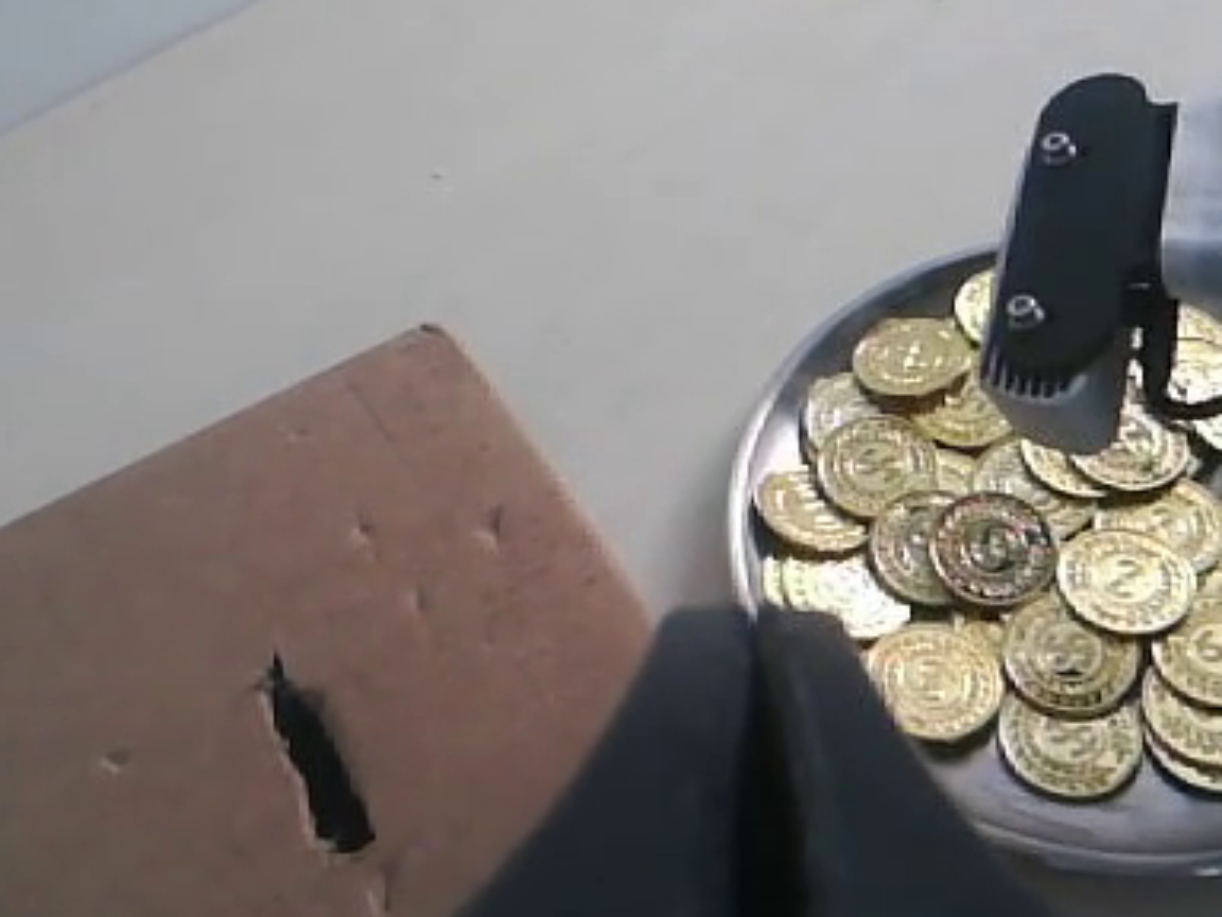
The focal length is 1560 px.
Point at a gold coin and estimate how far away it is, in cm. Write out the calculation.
Pixel: (1128, 584)
Endpoints: (1061, 584), (1194, 584)
Span in pixels = 1194 − 1061 = 133 px
Physical span ≈ 3.4 cm
Depth = focal length × physical span ÷ span in pixels = 1560 × 3.4 ÷ 133 = 39.9 cm
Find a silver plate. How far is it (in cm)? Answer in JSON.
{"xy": [1156, 829], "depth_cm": 36.5}
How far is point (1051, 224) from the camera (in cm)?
34.1
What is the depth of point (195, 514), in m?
0.33
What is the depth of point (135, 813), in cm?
28.0
